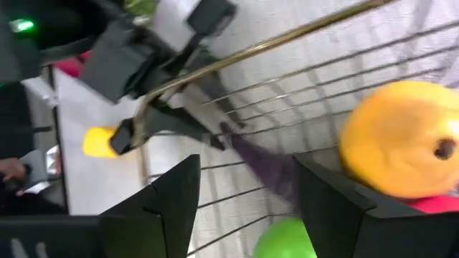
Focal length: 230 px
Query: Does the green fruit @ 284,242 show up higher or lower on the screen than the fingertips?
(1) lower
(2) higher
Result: (1)
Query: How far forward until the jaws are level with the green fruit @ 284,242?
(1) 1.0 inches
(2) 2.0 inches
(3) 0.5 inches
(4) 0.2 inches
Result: (1)
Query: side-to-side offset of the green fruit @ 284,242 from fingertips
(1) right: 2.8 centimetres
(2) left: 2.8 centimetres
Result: (1)
